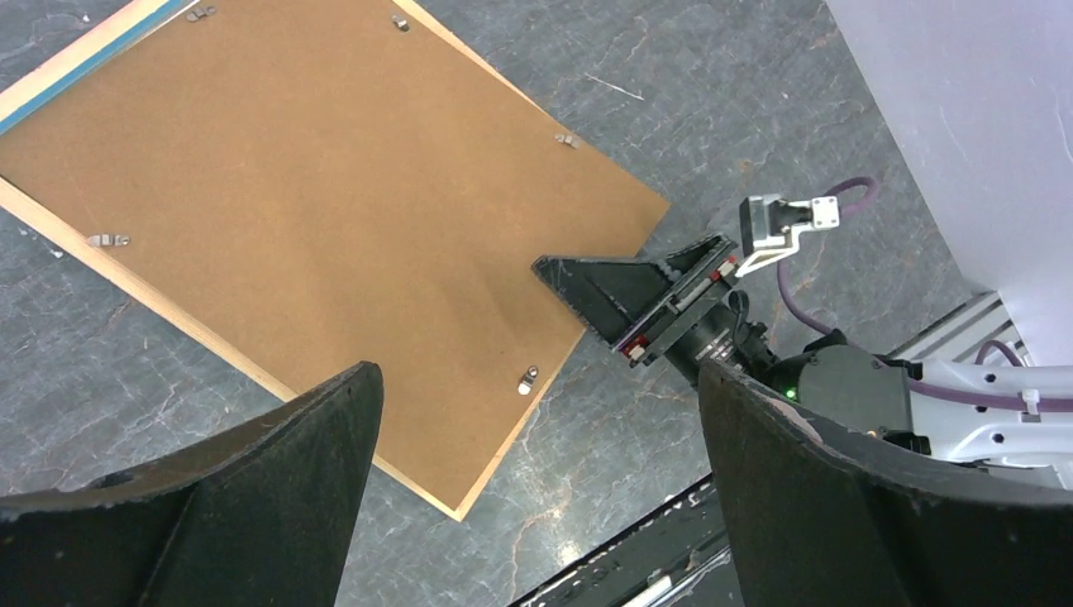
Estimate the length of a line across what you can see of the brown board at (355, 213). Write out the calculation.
Physical size: about 41.7 cm
Opposite edges: (125, 53), (563, 358)
Apparent size = sqrt((563 - 125)^2 + (358 - 53)^2) = 534 px
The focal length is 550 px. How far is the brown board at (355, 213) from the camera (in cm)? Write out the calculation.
Distance = focal length * physical size / apparent size = 550 * 41.7 / 534 = 42.9 cm
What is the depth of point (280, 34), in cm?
45.6
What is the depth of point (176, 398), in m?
0.384
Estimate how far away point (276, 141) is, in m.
0.436
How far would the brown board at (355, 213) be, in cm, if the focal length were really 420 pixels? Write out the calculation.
Distance = focal length * physical size / apparent size = 420 * 41.7 / 534 = 32.8 cm
